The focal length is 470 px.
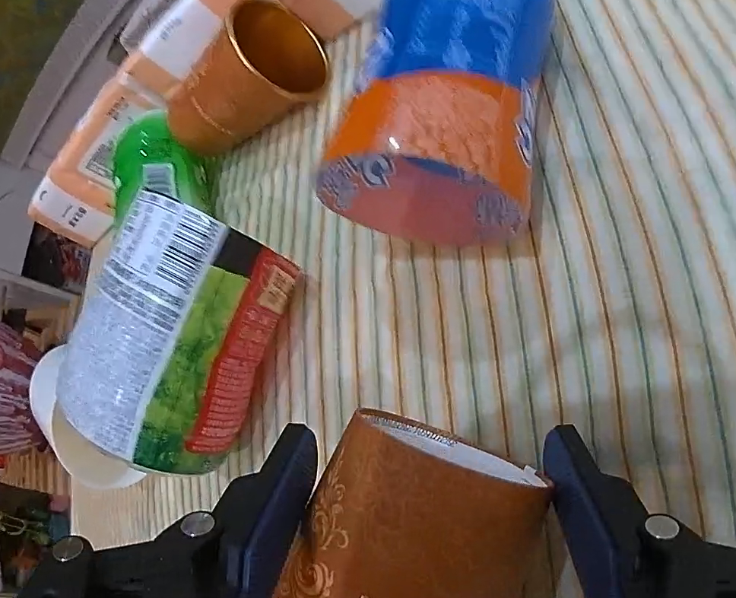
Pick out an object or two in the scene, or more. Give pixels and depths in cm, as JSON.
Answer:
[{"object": "brown paper cup", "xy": [384, 590], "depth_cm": 8.2}]

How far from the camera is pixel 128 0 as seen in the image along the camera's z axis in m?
1.369

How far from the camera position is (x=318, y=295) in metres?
0.208

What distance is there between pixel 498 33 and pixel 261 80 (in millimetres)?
140

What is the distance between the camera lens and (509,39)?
12.6cm

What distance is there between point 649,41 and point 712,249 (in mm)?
90

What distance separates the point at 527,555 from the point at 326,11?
0.286 meters

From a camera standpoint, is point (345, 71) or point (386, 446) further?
point (345, 71)

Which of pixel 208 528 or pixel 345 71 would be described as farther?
pixel 345 71

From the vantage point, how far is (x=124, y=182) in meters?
0.255

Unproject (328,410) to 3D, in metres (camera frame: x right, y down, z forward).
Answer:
(-0.016, 0.045, 0.186)

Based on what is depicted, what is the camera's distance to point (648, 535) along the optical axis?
0.211ft

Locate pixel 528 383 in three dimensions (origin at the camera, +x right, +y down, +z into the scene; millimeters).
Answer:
(50, 27, 140)

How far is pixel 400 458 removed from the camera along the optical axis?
0.090 meters

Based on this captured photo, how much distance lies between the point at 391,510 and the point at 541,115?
0.148 m

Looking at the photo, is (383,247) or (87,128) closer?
(383,247)

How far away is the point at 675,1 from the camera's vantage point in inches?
5.21

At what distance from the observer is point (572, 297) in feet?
0.454
